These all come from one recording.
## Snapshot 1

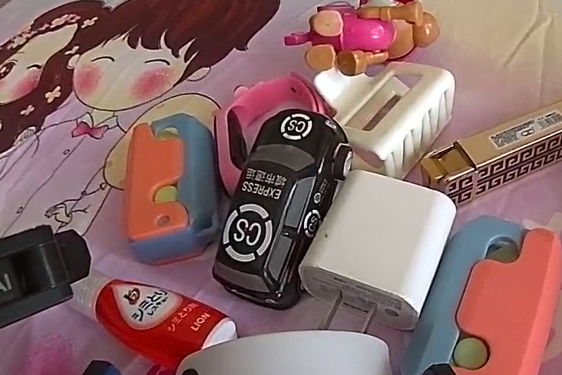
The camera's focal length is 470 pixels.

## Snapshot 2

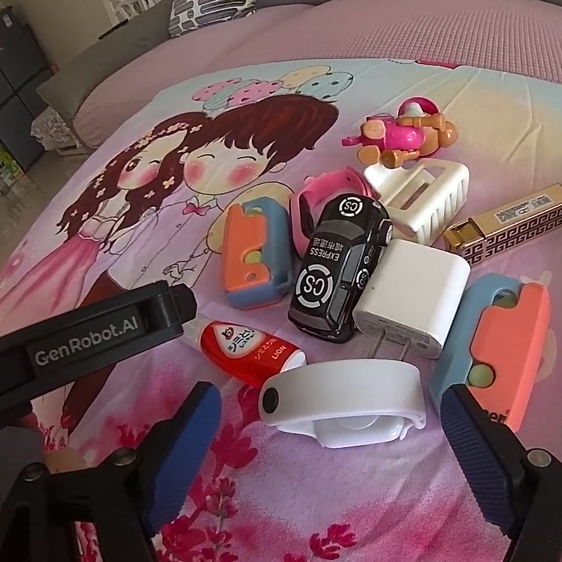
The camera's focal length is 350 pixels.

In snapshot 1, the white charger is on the right.
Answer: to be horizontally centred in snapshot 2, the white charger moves left.
